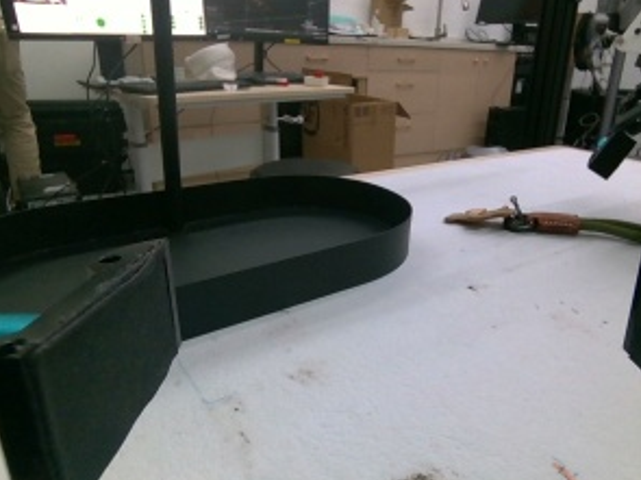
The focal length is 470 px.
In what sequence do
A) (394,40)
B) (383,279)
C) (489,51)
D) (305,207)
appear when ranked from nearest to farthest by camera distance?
(383,279) → (305,207) → (394,40) → (489,51)

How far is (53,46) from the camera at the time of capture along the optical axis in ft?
8.346

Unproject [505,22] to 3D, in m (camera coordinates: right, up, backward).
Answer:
(1.285, 1.512, -3.162)

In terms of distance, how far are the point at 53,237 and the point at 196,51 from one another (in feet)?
5.510

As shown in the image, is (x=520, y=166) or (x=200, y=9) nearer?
(x=520, y=166)

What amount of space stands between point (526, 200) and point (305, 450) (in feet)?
1.221

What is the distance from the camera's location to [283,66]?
2.538 m

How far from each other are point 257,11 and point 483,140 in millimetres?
2187

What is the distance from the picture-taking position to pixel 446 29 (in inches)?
127.89

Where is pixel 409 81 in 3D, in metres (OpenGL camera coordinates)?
(0.575, 1.018, -2.978)

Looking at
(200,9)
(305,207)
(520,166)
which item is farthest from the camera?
(200,9)

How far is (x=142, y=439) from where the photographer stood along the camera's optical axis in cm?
18.1

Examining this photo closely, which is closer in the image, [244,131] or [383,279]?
[383,279]

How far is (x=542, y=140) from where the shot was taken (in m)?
1.431

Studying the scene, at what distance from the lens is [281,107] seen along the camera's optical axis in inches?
92.81

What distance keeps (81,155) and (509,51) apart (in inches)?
112.57

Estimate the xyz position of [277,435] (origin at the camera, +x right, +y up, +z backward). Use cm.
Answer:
(-1.6, -7.5, -18.2)

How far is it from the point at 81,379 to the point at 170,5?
302mm

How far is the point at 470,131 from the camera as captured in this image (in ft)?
11.080

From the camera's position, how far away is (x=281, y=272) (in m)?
0.254

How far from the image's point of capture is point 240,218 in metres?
0.393

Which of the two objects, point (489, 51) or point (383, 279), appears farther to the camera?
point (489, 51)

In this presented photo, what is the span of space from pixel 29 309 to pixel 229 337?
11.5 centimetres
